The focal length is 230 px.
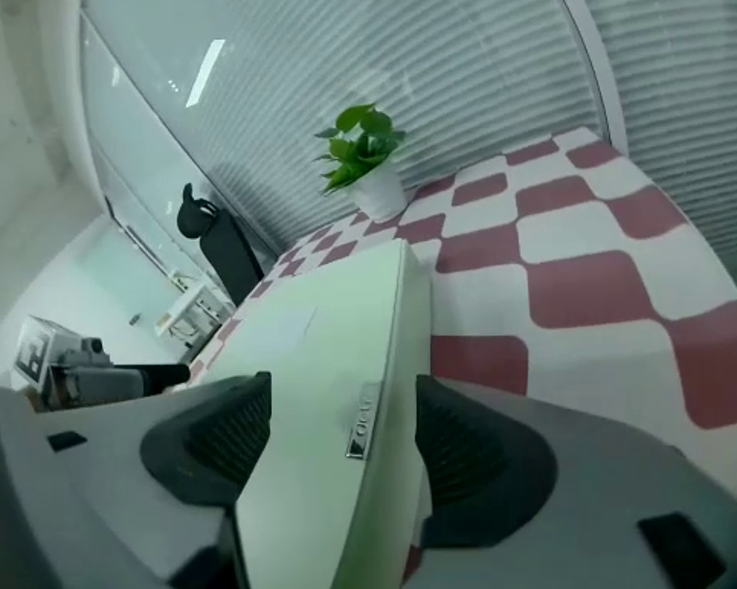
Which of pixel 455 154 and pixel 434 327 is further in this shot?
pixel 455 154

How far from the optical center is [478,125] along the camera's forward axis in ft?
1.165

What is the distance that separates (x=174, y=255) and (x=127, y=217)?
0.884 metres

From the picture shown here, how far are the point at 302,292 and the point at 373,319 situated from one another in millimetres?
78

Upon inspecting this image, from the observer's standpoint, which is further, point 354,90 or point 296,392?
point 354,90

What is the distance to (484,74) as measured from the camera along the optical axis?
0.278 m

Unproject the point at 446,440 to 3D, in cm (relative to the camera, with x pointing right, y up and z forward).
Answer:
(2.7, -5.0, 7.3)

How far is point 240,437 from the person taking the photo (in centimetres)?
6.8

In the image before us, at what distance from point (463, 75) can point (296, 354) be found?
496 millimetres

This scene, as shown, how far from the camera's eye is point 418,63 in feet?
0.974

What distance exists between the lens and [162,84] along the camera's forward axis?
40.6cm

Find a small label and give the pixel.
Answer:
(365,431)

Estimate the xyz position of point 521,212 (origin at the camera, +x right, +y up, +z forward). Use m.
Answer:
(0.173, 0.085, 0.229)

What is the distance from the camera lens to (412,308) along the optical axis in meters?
0.179

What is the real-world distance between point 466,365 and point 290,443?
12.5 centimetres

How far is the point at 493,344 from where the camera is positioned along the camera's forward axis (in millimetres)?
160

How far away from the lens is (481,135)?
365mm

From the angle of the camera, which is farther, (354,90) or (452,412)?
(354,90)
